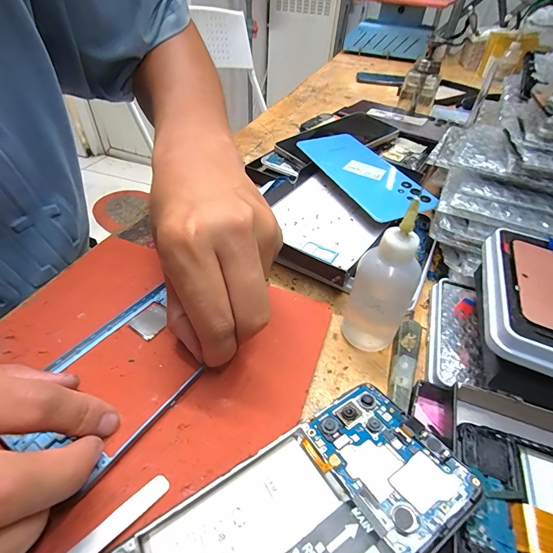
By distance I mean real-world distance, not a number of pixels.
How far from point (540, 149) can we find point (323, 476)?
0.238 meters

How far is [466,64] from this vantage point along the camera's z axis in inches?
35.33

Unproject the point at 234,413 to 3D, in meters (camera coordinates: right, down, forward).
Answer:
(-0.024, 0.077, 0.183)

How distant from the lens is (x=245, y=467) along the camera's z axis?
15.3 cm

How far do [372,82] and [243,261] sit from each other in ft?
2.488

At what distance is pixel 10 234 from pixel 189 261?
194mm

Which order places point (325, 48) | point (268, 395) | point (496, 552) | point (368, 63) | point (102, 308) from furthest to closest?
1. point (325, 48)
2. point (368, 63)
3. point (102, 308)
4. point (268, 395)
5. point (496, 552)

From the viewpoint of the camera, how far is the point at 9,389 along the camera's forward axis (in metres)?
0.133

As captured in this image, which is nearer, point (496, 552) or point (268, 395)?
point (496, 552)

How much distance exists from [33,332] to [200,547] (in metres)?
0.169

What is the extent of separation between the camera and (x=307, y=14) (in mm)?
1575

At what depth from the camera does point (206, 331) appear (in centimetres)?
16.2

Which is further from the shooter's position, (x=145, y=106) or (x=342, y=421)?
(x=145, y=106)

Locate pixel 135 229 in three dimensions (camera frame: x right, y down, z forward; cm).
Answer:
(-13.2, -4.4, 30.4)

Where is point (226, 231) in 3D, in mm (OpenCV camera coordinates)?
(-24, -22, 155)

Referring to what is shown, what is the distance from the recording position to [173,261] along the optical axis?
0.152 meters

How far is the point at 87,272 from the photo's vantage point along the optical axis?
258 millimetres

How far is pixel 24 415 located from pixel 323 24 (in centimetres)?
200.4

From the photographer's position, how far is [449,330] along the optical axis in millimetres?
221

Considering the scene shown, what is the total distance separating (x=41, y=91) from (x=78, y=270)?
12.9 centimetres

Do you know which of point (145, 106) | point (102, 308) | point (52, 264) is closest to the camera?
point (102, 308)

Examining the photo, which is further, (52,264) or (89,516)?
(52,264)

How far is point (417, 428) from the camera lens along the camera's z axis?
159 millimetres
